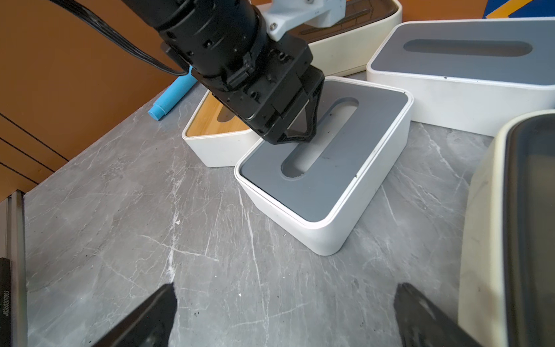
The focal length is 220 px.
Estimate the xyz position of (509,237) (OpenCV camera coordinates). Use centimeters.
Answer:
(13.5, 3.5, 12.5)

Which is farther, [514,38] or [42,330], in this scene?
[42,330]

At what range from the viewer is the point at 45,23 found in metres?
0.451

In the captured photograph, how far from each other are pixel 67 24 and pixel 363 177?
0.647 meters

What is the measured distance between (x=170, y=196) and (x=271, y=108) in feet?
0.843

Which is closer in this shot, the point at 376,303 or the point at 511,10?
the point at 376,303

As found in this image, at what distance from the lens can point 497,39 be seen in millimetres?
240

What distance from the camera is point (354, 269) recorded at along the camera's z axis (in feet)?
0.682

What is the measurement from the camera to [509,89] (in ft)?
0.669

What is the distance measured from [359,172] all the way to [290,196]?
67 millimetres

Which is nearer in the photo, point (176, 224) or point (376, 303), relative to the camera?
point (376, 303)

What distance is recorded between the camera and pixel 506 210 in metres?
0.133

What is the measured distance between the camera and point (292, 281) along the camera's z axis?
0.722 ft

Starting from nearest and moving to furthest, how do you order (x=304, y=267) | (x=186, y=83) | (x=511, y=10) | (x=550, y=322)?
1. (x=550, y=322)
2. (x=304, y=267)
3. (x=511, y=10)
4. (x=186, y=83)

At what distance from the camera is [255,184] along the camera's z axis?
0.235m

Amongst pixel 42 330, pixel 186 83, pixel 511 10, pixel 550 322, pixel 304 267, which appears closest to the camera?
pixel 550 322

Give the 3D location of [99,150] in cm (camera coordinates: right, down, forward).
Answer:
(-39.9, -4.8, 51.6)

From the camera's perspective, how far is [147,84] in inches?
23.84

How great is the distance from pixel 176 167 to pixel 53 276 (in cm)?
21.0

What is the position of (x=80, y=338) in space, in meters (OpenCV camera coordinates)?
(-0.217, 0.169, 0.258)

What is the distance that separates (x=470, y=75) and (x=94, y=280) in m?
0.498

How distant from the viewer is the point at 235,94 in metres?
0.171

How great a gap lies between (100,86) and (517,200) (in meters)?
0.735
